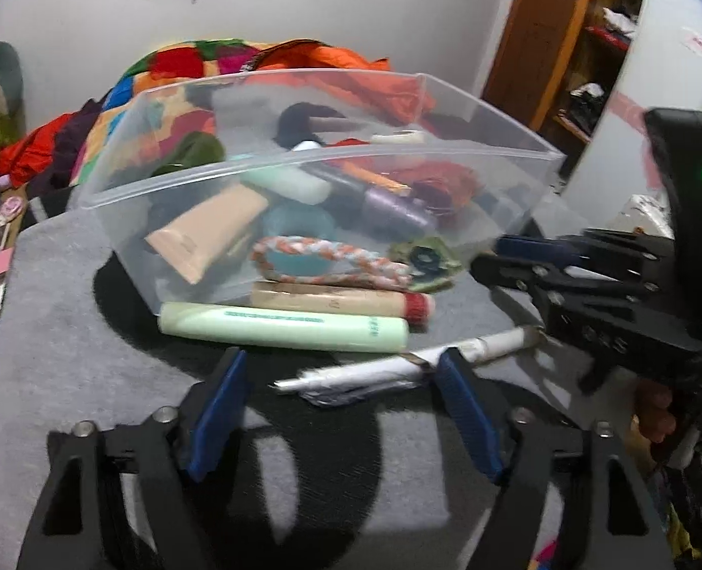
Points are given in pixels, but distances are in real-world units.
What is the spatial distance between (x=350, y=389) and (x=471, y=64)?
8.417 feet

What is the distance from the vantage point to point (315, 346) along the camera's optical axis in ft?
0.409

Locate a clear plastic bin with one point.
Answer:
[325,155]

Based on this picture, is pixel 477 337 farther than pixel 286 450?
Yes

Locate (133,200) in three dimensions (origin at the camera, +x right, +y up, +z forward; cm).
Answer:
(-7.2, 2.7, 8.2)

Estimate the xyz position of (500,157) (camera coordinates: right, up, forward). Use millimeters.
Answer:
(79, 67, 141)

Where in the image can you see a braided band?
(330, 261)

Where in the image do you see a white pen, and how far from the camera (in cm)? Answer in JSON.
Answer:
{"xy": [396, 365], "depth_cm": 12.3}

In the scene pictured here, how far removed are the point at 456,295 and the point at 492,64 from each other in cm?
249.1

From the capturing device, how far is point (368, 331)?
12.6 cm

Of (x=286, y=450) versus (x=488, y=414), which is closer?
(x=488, y=414)

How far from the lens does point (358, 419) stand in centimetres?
11.5

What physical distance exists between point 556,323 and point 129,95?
0.811m

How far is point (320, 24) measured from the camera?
1.255 m

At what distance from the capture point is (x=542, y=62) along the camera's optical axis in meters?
1.342

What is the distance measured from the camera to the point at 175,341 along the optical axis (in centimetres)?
12.2

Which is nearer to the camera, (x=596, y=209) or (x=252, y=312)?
(x=252, y=312)

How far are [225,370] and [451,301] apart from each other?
0.396ft

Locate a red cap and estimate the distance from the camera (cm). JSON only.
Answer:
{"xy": [418, 308], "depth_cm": 14.0}

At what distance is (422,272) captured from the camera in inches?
6.29

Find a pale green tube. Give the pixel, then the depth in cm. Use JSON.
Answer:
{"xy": [284, 327], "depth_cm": 12.2}

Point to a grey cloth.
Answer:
[67, 350]

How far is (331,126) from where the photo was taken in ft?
0.828
